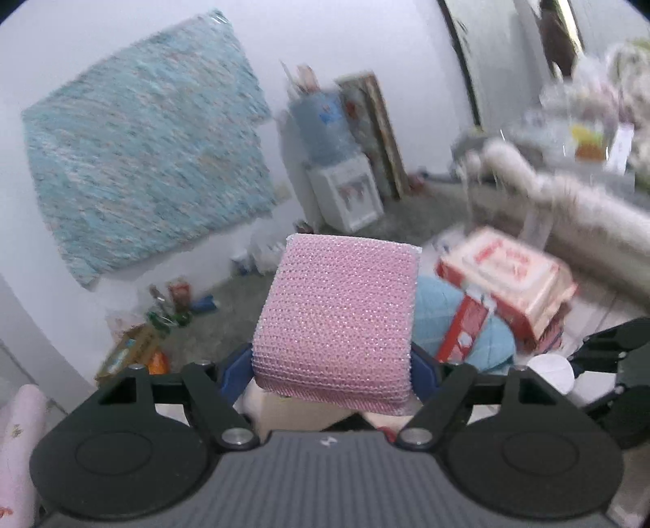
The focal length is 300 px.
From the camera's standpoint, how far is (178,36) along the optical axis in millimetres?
1115

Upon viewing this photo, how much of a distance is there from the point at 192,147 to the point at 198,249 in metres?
0.55

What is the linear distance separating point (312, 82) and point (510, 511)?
1.65m

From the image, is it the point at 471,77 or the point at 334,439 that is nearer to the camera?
the point at 334,439

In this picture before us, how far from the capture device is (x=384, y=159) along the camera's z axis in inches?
67.10

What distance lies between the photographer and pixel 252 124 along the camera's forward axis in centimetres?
147.0

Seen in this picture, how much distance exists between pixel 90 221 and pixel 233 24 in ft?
4.18

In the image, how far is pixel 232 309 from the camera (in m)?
1.51

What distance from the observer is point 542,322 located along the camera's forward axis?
31.4 cm

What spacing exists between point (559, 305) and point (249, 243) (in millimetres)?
1589

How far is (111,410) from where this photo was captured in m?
0.06

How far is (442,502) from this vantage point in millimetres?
39

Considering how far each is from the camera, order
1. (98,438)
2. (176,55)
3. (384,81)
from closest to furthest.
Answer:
(98,438) → (176,55) → (384,81)

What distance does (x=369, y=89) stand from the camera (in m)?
1.45

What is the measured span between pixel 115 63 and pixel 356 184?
1.55 metres

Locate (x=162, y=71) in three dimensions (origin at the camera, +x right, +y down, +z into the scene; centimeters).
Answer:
(-84.8, -105.1, 116.7)

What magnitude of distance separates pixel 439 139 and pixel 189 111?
1.60 m

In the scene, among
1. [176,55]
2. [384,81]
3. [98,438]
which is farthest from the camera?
[384,81]

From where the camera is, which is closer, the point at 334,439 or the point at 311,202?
the point at 334,439

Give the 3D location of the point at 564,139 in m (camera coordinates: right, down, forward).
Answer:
(0.448, -0.259, 0.415)

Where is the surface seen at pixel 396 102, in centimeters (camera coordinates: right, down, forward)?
(42.1, -107.3, 167.1)

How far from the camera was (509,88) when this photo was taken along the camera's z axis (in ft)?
6.18

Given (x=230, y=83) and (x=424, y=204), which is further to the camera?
(x=424, y=204)
